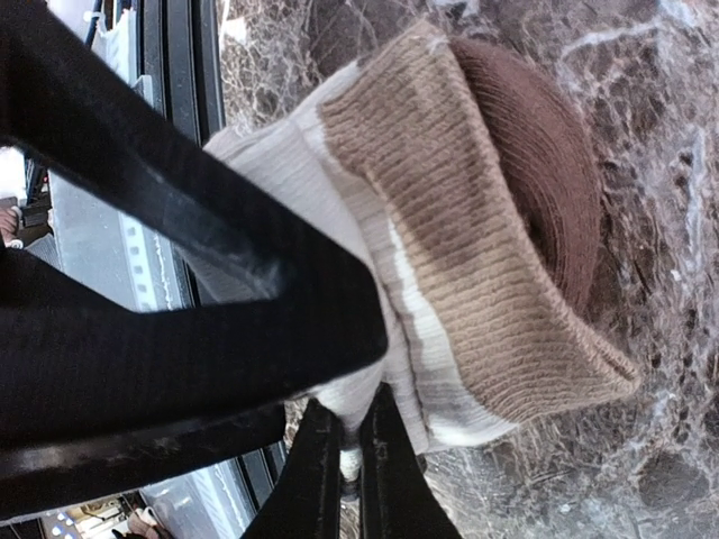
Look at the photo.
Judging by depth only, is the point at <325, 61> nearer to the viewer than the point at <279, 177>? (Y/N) N
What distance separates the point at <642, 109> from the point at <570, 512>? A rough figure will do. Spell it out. nine centimetres
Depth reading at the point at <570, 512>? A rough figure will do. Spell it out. seven centimetres
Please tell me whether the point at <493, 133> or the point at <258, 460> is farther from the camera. the point at <258, 460>
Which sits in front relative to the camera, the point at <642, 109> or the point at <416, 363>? the point at <642, 109>
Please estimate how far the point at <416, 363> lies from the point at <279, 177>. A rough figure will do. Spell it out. five centimetres
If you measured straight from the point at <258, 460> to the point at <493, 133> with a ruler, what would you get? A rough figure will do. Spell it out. seventeen centimetres
